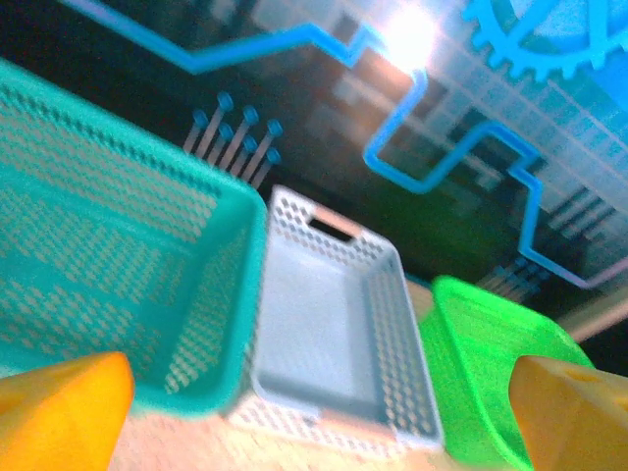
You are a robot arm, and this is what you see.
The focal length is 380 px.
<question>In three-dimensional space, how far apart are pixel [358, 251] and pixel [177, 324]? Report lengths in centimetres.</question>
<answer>Best guess: 29 centimetres.</answer>
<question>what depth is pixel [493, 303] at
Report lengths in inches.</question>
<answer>Roughly 24 inches.</answer>
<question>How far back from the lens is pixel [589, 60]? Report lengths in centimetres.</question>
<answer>Pixel [589, 60] sits about 49 centimetres away.</answer>
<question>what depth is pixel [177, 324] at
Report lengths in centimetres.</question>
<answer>That's 38 centimetres.</answer>
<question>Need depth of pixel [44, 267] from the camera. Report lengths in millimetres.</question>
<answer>That's 347 millimetres.</answer>
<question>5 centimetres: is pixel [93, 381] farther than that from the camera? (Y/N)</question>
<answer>Y</answer>
